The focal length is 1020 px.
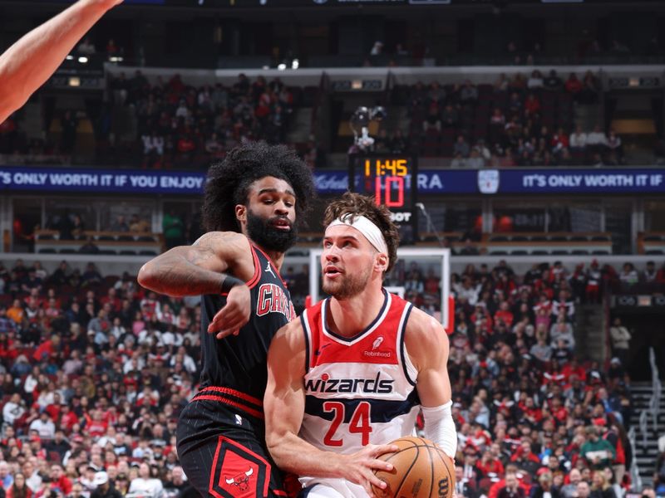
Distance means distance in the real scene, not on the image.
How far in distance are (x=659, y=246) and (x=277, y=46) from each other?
1369 centimetres

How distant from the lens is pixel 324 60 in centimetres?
3052

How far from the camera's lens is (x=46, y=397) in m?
18.9

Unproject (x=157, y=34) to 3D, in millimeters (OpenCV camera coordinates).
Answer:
(-5663, -6955, 32875)

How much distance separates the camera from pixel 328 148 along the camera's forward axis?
1195 inches

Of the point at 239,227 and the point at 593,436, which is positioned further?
the point at 593,436

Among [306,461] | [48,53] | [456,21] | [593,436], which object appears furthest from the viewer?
[456,21]

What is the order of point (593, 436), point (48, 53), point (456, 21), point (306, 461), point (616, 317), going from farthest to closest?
point (456, 21)
point (616, 317)
point (593, 436)
point (306, 461)
point (48, 53)

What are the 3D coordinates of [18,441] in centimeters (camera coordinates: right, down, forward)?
(-517, 317, 1673)

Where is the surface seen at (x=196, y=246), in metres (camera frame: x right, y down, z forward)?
(-0.64, -0.01, 4.76)

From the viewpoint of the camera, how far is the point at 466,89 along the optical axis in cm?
2873

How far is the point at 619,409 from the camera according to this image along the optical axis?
18875mm

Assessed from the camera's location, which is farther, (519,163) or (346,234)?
(519,163)

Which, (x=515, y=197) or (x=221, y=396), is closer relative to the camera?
(x=221, y=396)

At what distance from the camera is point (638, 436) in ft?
66.8

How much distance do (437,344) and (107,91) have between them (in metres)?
26.2

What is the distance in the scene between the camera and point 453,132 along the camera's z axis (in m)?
27.9

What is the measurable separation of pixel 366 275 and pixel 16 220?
25.4m

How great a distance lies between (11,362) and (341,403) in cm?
1758

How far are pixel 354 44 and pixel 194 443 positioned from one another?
28.1 metres

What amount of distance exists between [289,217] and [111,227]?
24495 mm

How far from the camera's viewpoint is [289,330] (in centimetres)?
480

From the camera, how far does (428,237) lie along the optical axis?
84.9 ft
